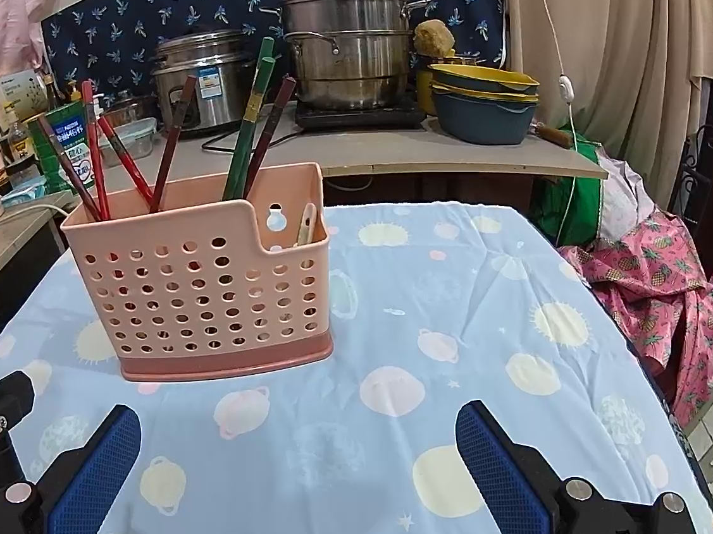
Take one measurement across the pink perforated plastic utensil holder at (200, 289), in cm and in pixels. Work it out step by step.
Real size ≈ 15.9 cm
Opposite edges: (188, 178), (217, 377)
Apparent size = √((217 − 188)² + (377 − 178)²) = 201 px
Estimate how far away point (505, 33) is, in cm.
78.8
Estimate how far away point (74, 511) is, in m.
0.068
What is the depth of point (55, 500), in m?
0.064
